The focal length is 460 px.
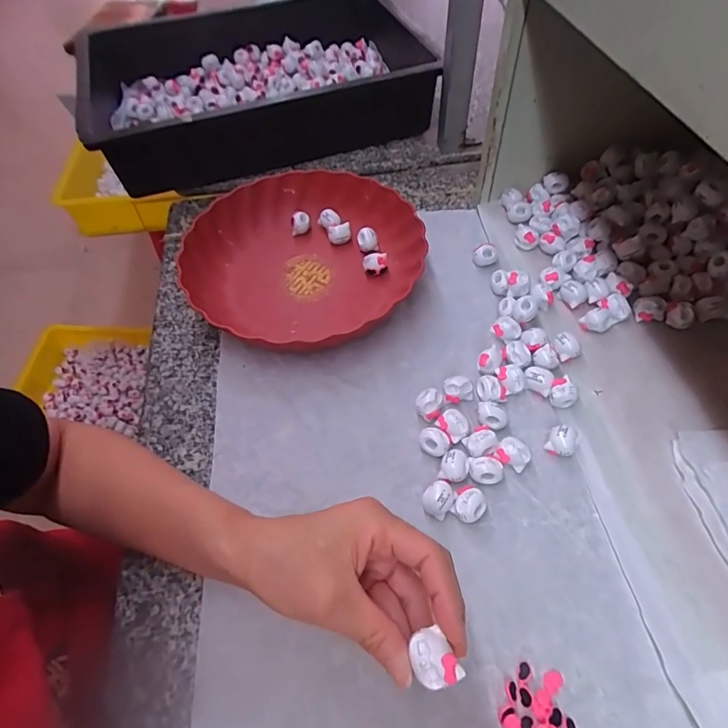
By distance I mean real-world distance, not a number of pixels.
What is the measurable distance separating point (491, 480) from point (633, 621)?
125 millimetres

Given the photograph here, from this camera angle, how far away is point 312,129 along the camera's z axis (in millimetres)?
572

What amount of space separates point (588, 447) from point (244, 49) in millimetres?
765

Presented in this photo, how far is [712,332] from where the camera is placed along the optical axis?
1.362 feet

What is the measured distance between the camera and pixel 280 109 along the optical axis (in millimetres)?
525

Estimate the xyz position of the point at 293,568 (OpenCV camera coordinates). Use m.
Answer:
(-0.035, 0.102, 0.228)

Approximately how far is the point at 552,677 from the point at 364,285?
0.369m

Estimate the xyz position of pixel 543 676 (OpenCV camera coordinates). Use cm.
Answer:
(11.4, 19.9, 29.0)

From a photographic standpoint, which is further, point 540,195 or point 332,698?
point 540,195

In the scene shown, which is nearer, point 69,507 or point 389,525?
point 389,525

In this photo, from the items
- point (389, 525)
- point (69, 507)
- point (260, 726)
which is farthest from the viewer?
point (69, 507)

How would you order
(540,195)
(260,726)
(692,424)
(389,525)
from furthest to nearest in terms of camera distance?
(540,195) → (692,424) → (260,726) → (389,525)

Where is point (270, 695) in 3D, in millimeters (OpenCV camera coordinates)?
(-60, 214, 295)

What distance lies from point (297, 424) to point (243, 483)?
0.213ft

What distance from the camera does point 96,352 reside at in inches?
48.98

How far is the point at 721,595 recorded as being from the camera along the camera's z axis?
0.968 ft

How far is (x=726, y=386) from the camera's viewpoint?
37.9 centimetres

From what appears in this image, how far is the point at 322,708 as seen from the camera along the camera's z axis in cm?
28.9

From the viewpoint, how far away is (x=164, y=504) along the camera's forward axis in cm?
28.7

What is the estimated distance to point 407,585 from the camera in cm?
25.8

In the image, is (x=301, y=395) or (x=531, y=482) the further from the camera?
(x=301, y=395)

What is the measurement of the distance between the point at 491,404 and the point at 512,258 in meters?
0.188

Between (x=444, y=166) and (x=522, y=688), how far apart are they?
1.872 ft
